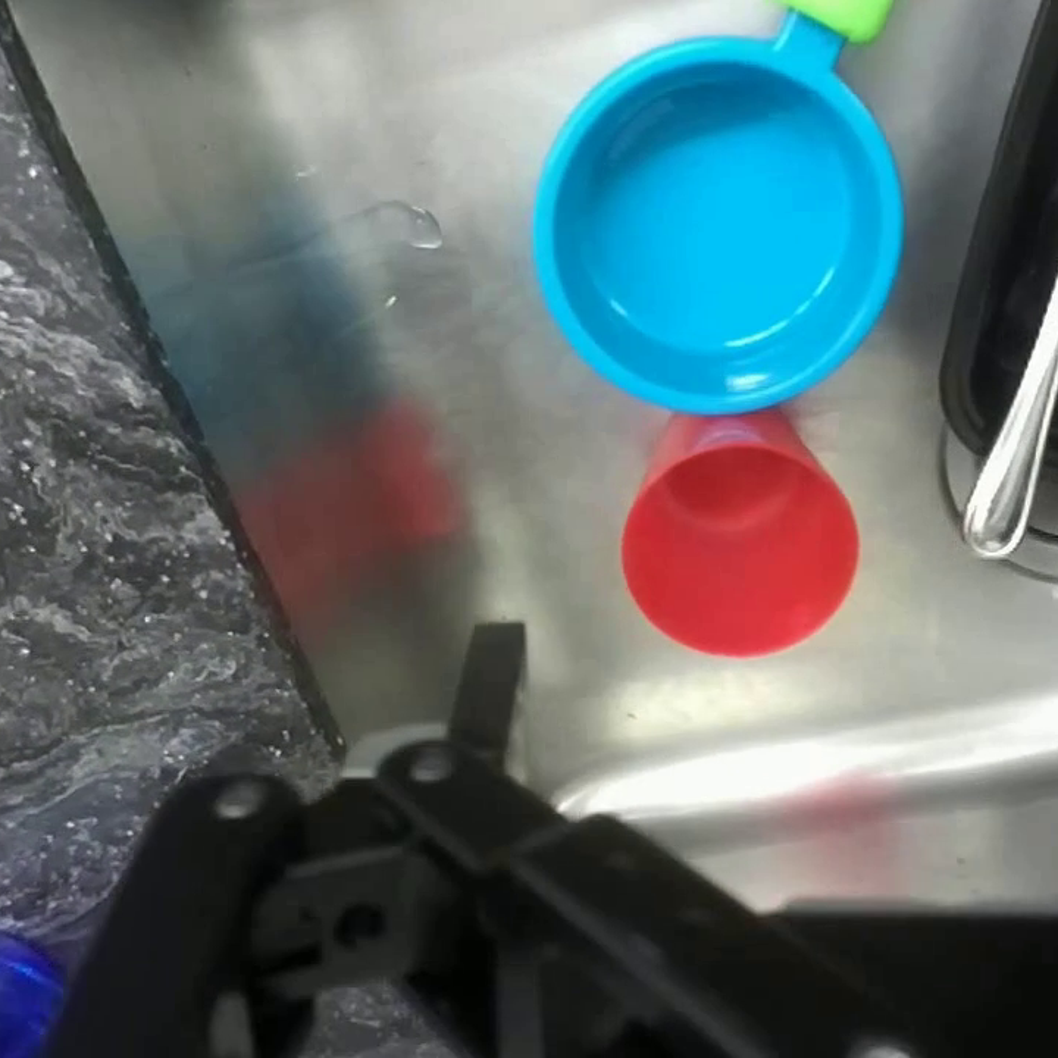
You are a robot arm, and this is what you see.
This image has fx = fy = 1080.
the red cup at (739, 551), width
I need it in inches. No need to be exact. approx. 3 inches
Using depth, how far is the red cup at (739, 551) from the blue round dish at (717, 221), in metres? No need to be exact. approx. 0.12 metres
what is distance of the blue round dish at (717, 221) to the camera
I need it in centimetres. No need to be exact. approx. 37 centimetres
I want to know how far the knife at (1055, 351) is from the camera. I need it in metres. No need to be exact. approx. 0.36 metres
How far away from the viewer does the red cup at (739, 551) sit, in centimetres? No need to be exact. approx. 40 centimetres
